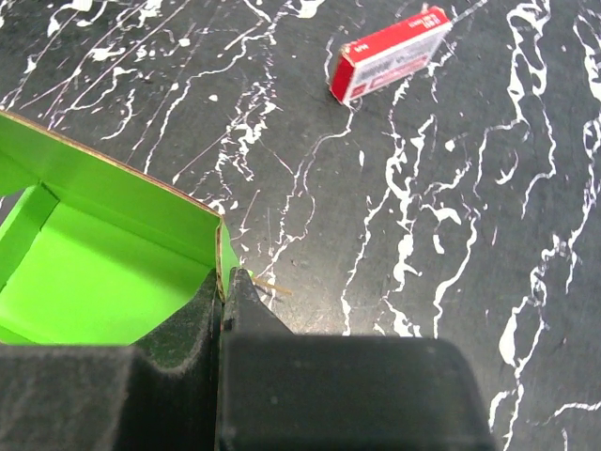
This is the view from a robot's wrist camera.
(1) Can you tell how far the box at (108, 246) is from the camera?
A: 11.5cm B: 22.5cm
Solution: B
(2) Quick question, how long is the small red carton?
A: 7.6cm B: 15.3cm
Solution: A
